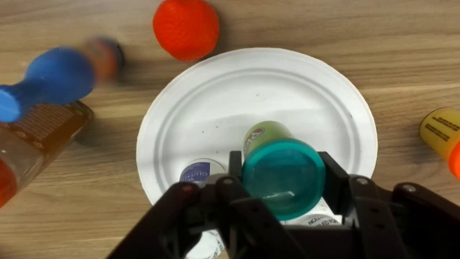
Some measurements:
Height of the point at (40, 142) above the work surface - 2.6 in
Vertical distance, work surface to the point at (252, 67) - 0.6 in
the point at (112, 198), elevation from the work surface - 0.0 in
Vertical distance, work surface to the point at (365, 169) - 0.7 in
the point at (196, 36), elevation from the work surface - 1.5 in
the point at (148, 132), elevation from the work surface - 0.6 in
